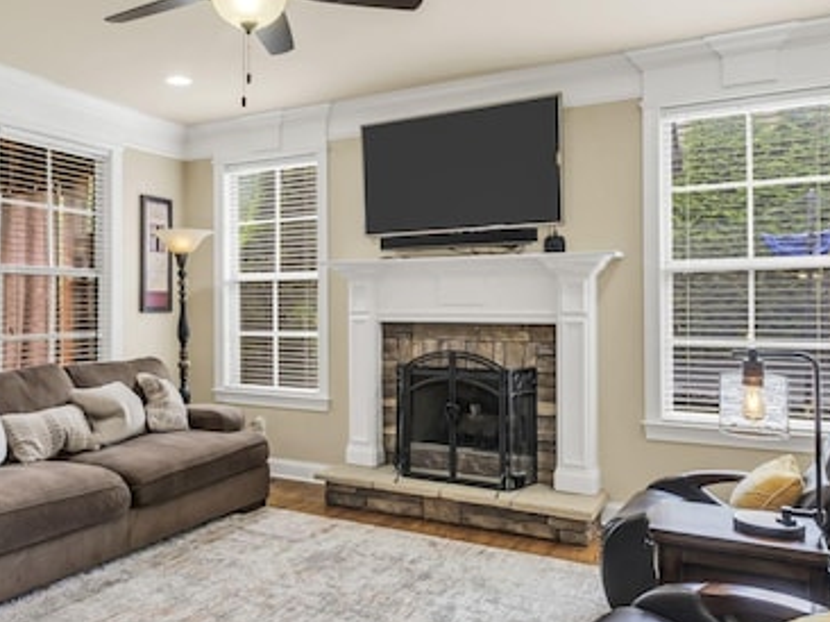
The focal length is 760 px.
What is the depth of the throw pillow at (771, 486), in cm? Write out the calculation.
Opposite edges: (728, 499), (803, 476)
Physical size ~ 28.5 cm
Size in the image = sqrt((803 - 728)**2 + (499 - 476)**2) = 78 px
Distance = focal length * physical size / size in the image = 760 * 28.5 / 78 = 277.7 cm
